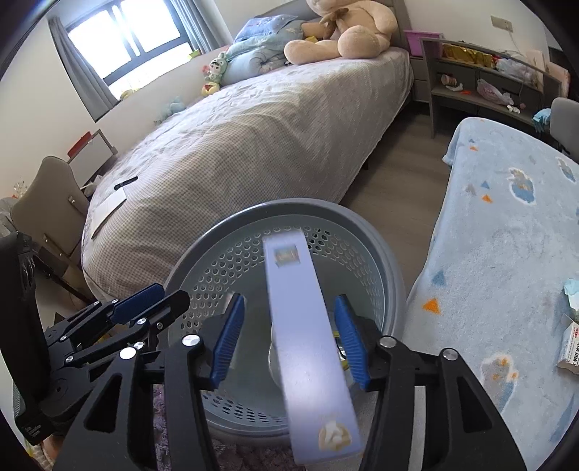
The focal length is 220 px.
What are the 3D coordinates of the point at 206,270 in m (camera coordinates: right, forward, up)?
(-0.115, 0.291, -0.038)

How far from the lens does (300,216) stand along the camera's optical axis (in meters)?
0.270

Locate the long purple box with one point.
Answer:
[304, 326]

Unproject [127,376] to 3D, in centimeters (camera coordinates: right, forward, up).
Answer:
(-5.7, 5.2, -4.7)

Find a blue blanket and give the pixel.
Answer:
(507, 254)

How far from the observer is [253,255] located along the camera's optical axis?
324 millimetres

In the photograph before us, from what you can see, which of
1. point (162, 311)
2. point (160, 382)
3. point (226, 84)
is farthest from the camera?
point (226, 84)

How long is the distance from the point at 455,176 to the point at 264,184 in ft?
1.329

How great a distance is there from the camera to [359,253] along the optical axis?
0.226 m

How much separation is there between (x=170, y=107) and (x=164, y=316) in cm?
173.9

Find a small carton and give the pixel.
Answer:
[572,348]

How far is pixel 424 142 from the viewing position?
3.206ft

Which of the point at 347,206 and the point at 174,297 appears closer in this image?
the point at 174,297

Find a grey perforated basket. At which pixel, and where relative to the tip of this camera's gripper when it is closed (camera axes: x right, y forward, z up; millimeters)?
[290,207], offset (-1, 138, 80)

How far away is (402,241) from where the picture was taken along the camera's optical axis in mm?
690

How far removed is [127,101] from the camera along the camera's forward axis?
108.7cm

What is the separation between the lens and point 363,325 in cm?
9.1

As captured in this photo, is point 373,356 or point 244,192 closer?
point 373,356

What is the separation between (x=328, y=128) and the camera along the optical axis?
602mm

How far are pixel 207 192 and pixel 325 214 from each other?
28.3 cm

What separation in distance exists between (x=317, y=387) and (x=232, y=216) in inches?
9.23
